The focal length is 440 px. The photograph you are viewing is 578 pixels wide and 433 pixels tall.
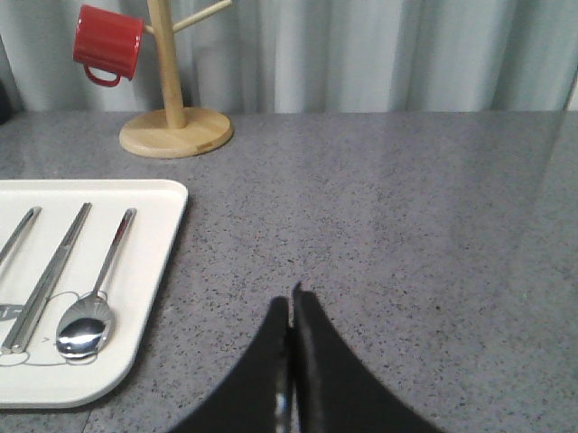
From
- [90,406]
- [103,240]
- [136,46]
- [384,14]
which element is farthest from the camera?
[384,14]

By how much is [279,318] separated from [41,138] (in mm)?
612

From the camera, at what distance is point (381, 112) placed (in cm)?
68.4

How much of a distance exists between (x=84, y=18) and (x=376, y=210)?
1.237 feet

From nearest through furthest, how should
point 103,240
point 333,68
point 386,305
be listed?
point 386,305
point 103,240
point 333,68

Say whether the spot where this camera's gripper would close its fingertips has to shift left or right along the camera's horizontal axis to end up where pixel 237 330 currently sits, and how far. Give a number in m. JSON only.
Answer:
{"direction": "left", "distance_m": 0.039}

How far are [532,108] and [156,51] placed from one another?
556 millimetres

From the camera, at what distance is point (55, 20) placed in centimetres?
63.2

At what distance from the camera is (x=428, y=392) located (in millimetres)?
284

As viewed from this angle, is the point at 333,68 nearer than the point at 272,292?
No

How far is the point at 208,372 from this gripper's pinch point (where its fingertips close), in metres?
0.203

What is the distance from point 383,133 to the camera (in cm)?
62.0

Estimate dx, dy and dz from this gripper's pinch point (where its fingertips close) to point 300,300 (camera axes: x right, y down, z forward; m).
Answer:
(0.000, -0.009, -0.007)

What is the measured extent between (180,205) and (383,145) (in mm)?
282

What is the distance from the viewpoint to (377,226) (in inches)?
17.07

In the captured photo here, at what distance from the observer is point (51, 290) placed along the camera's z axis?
361 millimetres

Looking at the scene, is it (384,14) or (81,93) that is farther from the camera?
(81,93)

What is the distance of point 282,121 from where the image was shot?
65.6 centimetres

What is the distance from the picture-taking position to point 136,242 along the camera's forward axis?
412mm

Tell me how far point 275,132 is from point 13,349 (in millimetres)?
412

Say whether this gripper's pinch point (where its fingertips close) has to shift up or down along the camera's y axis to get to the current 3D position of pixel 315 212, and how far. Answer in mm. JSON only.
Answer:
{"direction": "up", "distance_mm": 25}

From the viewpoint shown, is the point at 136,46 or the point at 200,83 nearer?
the point at 136,46

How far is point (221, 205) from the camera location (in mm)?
466

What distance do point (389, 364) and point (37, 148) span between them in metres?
0.510

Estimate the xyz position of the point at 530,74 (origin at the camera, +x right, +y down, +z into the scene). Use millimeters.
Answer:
(360, -194, 661)

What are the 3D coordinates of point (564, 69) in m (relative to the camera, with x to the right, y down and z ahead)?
(0.404, -0.200, 0.653)

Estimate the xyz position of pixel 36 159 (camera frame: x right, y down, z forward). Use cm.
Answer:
(-30.7, -5.8, 55.2)
